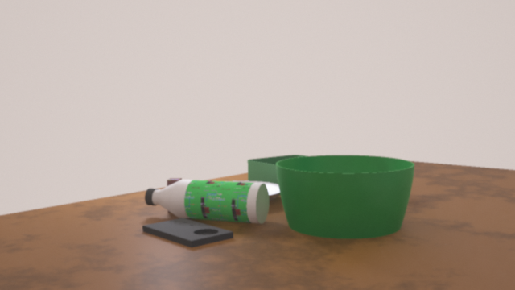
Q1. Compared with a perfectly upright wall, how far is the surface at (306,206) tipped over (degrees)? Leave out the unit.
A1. 12

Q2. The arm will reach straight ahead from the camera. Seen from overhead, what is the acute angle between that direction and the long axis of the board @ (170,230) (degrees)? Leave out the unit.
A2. 41

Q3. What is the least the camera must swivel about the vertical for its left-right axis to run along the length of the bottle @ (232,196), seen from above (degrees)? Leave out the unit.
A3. 20

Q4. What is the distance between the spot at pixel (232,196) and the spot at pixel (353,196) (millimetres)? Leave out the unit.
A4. 209

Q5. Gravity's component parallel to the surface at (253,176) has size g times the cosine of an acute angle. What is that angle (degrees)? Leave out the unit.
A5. 0

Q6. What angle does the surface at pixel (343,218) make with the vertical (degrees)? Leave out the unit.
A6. 14

